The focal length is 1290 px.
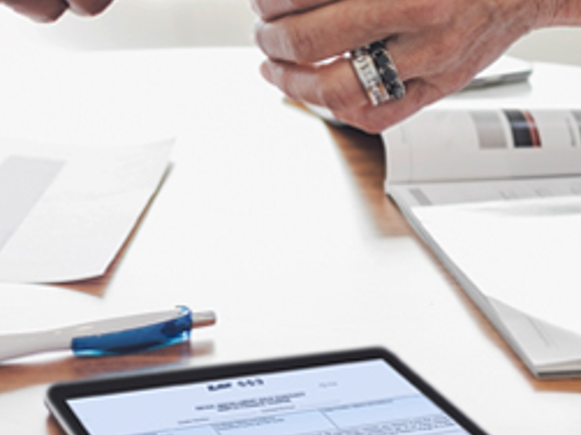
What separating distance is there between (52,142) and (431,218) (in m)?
0.34

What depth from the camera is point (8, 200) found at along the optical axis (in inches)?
37.3

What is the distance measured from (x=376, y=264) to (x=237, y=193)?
177 millimetres

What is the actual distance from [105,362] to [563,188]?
1.47 feet

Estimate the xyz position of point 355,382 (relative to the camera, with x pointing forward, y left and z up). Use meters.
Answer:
(0.67, -0.03, -0.08)

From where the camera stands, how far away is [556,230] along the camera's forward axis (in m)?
0.91

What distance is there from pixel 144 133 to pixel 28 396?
52 cm

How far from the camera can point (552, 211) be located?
3.12 ft

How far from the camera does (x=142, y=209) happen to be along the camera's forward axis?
939 mm

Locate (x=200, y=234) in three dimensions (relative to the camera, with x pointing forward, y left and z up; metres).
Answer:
(0.90, 0.06, -0.01)

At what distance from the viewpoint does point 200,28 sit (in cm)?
184

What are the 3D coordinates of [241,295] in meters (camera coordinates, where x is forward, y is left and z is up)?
(0.80, 0.03, -0.05)

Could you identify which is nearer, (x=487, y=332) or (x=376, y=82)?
(x=487, y=332)

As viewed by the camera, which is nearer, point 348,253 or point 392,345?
point 392,345

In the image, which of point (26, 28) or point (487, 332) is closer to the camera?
point (487, 332)

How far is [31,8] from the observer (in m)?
0.87

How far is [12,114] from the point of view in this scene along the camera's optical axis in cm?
118

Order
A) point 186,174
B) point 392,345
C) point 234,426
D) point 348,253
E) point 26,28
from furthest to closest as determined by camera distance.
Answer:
point 26,28, point 186,174, point 348,253, point 392,345, point 234,426

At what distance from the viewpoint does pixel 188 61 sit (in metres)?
1.41

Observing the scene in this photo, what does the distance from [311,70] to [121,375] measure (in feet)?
1.22

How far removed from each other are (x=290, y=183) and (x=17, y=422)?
1.41ft

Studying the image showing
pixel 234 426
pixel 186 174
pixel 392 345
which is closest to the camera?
pixel 234 426

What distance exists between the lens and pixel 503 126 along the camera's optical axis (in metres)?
1.05
